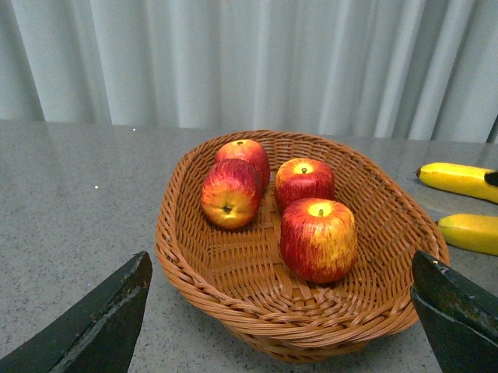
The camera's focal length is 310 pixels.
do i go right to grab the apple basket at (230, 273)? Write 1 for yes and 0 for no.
0

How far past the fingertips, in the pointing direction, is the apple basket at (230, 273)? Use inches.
5.2

